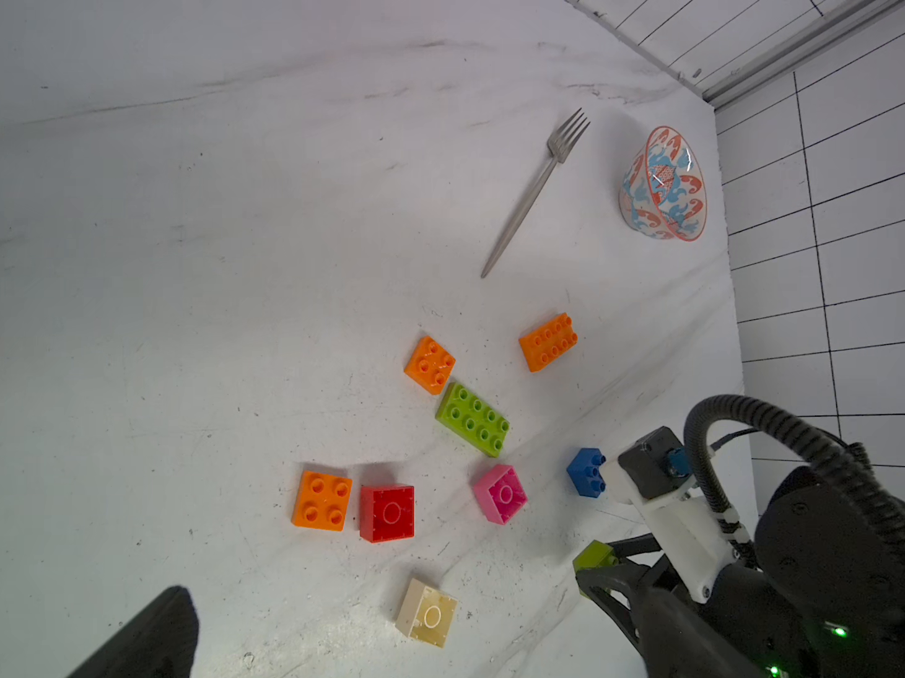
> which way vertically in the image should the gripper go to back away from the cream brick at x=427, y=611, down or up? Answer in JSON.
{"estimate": "up"}
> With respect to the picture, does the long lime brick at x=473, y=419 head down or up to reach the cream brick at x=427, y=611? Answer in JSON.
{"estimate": "down"}
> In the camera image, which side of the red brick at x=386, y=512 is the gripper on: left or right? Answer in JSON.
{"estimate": "right"}
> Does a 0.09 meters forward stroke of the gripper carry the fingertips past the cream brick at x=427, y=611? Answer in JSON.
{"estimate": false}
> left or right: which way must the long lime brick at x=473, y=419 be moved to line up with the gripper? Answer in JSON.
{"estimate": "left"}
